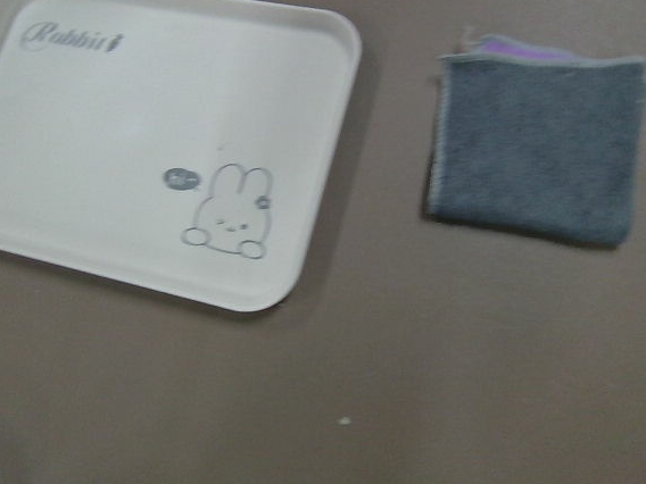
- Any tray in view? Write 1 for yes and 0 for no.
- 1
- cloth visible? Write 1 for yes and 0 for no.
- 1
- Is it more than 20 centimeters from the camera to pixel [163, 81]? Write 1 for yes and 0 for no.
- 1
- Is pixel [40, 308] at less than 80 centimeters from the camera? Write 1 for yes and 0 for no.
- 1
